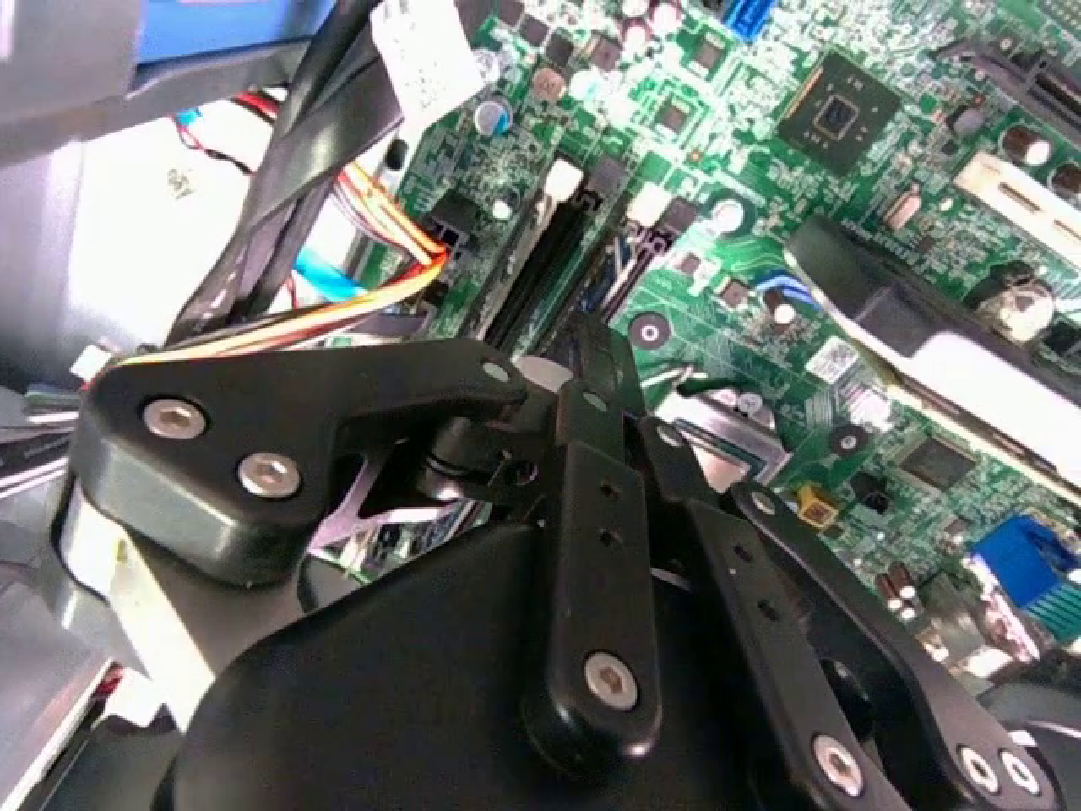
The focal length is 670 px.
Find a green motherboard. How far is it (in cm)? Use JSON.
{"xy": [693, 102], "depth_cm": 16.2}
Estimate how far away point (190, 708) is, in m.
0.066
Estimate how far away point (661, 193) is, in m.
0.156
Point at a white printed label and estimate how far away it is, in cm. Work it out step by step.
Pixel: (418, 34)
Opposite edges: (387, 70), (466, 40)
Size in the image = sqrt((466 - 387)^2 + (70 - 40)^2) = 85 px
Actual size: about 1.2 cm
Depth = focal length * actual size / size in the image = 670 * 1.2 / 85 = 9.5 cm
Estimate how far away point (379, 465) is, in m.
0.105
